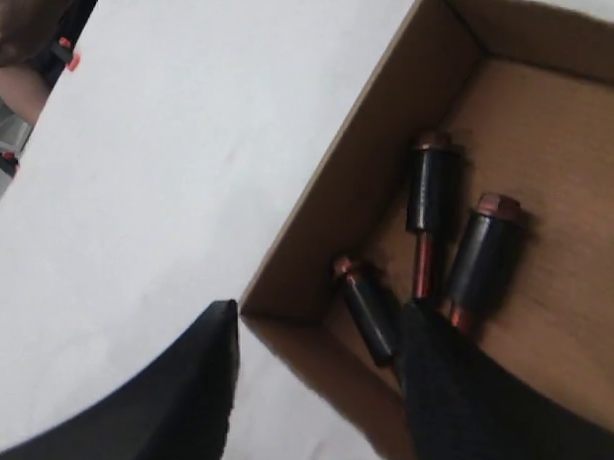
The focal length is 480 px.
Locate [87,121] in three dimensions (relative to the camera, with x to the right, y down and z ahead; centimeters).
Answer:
(-18.5, -9.2, 41.3)

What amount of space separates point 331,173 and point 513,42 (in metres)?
0.091

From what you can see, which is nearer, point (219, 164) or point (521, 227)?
point (521, 227)

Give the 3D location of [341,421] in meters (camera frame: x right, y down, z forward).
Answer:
(0.015, 0.083, 0.217)

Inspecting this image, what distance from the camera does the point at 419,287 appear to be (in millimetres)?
201

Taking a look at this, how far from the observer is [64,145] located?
16.63 inches

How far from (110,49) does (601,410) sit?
17.17 inches

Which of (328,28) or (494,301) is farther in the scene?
(328,28)

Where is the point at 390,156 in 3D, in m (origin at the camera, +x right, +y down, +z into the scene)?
(0.037, -0.032, 0.214)

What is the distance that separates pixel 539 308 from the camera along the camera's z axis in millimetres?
181

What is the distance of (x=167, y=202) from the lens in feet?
1.059

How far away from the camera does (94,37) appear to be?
17.73 inches

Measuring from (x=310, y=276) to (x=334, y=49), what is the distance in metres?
0.138

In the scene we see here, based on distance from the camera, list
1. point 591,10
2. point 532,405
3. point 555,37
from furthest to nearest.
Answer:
1. point 591,10
2. point 555,37
3. point 532,405

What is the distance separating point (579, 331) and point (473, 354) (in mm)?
106

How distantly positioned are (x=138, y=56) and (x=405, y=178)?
0.278 m

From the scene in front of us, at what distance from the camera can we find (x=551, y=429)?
0.068 meters

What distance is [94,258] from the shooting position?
13.82 inches

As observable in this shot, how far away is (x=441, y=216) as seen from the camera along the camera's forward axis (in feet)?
0.667

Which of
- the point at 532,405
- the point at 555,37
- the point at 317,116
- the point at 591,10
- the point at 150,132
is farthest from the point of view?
the point at 150,132

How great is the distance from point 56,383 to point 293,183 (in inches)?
8.51

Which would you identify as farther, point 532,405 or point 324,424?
point 324,424

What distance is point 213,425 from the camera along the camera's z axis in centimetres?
9.2
